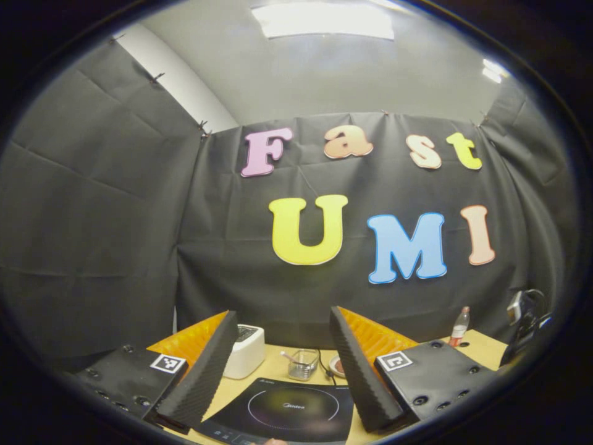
In this picture, how far from the camera is the point at column 215, row 102? Use inches.
89.3in.
depth check: the point at column 354, row 287 vs the point at column 258, row 91, which is farther
The point at column 258, row 91.
What's the distance to the point at column 320, row 366 from the camera position? Use inches.
22.3in.
Quick one: depth of the point at column 281, row 164? Use inches.
41.0in.
Report the depth value at the point at column 202, row 199. Use inches.
40.9in.
What's the camera's distance to the point at column 357, row 93? Use inches.
82.4in.
